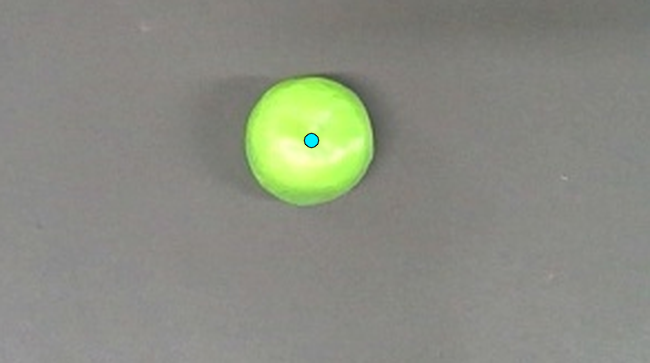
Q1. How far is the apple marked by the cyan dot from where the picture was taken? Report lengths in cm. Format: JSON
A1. {"result_cm": 49.1}

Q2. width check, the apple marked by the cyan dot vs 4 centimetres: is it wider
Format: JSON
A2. {"result": true}

